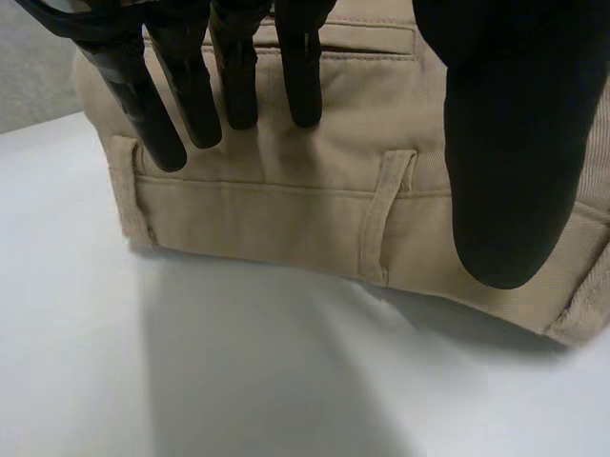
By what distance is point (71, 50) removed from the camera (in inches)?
21.42

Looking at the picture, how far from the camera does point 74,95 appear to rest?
0.570 metres

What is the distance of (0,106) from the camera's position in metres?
0.544

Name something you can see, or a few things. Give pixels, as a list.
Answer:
- waistband (287, 204)

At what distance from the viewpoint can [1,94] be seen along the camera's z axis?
0.538m
